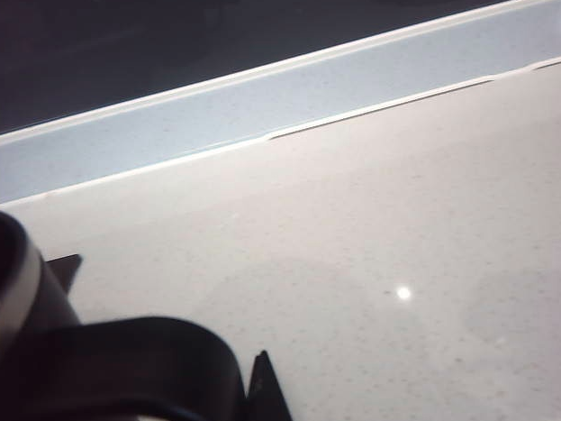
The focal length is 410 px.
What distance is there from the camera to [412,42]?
1.067 feet

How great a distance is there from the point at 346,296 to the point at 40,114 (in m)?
0.296

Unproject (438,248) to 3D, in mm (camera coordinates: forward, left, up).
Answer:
(206, -79, -19)

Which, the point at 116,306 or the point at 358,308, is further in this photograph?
the point at 116,306

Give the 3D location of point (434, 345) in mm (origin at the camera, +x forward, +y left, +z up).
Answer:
(163, -61, -54)

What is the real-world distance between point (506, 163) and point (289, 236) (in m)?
0.140

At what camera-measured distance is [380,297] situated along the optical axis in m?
0.188

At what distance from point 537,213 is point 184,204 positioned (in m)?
0.219

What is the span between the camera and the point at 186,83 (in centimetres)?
34.0

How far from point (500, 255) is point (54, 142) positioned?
1.079 feet

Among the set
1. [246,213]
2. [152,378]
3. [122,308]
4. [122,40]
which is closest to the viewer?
[152,378]

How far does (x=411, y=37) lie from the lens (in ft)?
1.060

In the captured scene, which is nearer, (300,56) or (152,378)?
(152,378)

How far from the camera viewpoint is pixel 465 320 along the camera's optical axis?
0.169m

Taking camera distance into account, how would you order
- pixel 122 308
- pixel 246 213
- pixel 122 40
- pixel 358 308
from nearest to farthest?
pixel 358 308, pixel 122 308, pixel 246 213, pixel 122 40

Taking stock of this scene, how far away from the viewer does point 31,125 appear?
13.55 inches

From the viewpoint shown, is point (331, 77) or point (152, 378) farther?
point (331, 77)

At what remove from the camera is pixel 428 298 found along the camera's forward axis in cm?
18.2

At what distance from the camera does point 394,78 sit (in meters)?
0.339

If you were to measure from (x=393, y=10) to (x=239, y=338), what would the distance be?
0.923 feet

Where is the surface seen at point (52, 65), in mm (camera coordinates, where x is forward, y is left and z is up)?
(320, 177, 113)

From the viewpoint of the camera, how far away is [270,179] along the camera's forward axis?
29.7 centimetres

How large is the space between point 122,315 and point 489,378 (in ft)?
0.568
